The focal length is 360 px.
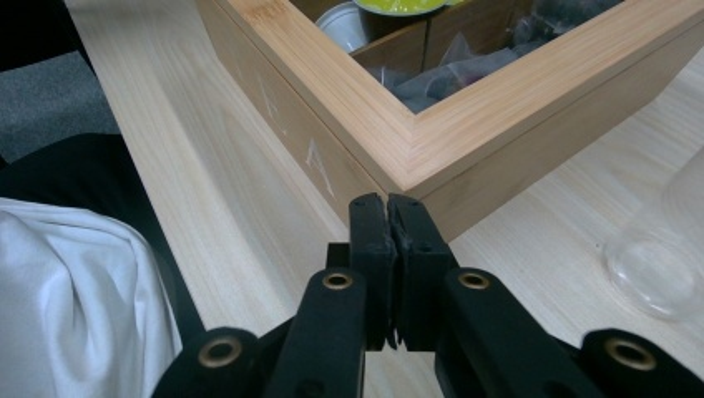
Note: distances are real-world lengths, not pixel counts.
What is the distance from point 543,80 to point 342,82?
76 millimetres

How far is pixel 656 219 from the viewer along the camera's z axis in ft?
0.534

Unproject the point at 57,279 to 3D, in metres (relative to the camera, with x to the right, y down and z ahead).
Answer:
(-0.165, 0.046, 0.201)

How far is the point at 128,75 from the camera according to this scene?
0.282 metres

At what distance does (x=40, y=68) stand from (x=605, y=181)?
6.083 ft

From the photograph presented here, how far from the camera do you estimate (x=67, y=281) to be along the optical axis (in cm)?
20.2

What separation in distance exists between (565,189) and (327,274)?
0.191 meters

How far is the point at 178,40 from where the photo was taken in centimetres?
30.3

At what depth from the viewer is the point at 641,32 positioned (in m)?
0.149

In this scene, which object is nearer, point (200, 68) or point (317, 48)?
point (317, 48)

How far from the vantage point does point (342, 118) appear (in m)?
0.129

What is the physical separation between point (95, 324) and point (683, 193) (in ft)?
0.928

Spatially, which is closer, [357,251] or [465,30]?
[357,251]

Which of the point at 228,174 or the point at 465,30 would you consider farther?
the point at 228,174

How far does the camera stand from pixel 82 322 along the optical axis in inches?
7.81

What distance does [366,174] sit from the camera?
0.433 ft

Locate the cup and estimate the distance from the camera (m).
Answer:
[663, 249], 0.163 m

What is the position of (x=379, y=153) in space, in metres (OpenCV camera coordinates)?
(0.009, -0.015, 0.120)
